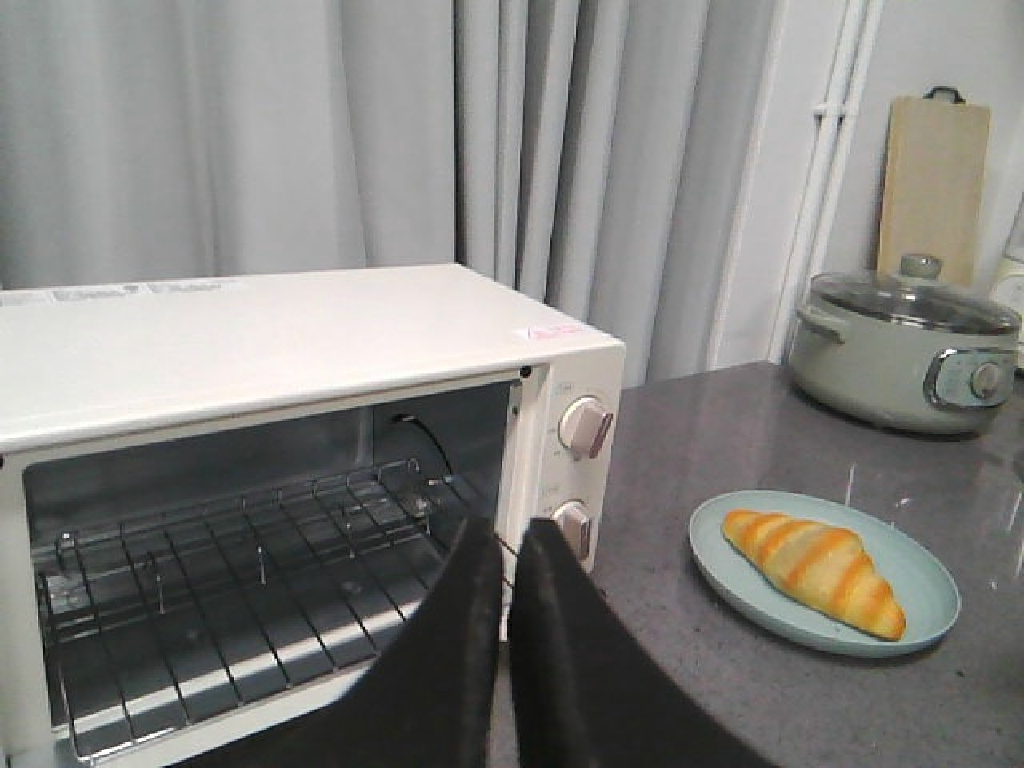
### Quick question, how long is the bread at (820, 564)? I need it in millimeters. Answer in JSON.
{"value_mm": 139}

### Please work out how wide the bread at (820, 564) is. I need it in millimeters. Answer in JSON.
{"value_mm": 62}

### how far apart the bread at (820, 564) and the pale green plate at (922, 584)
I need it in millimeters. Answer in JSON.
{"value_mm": 109}

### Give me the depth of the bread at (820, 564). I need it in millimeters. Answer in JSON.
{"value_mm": 579}

